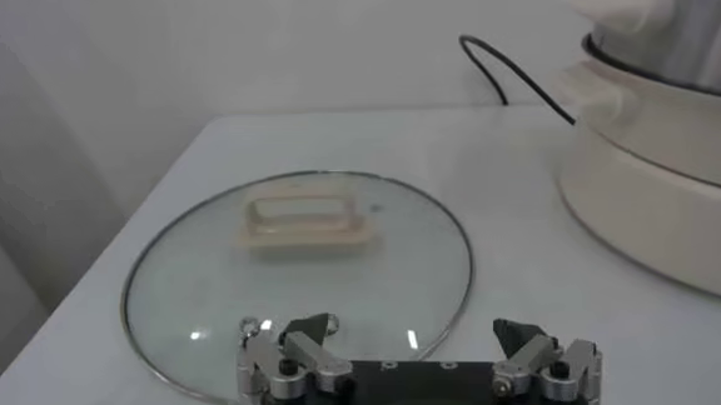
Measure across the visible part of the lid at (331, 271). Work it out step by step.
Physical span ≈ 27.3 cm
Edges: (125, 324), (465, 237)
Span in pixels = √((465 - 125)² + (324 - 237)²) = 351 px
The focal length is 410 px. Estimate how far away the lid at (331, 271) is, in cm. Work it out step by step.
Distance = focal length × physical span / span in pixels = 410 × 27.3 / 351 = 31.9 cm
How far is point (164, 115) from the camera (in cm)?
59.9
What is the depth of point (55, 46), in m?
0.536
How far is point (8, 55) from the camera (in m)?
0.537
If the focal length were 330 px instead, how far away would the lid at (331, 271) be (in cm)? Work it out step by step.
Distance = focal length × physical span / span in pixels = 330 × 27.3 / 351 = 25.7 cm
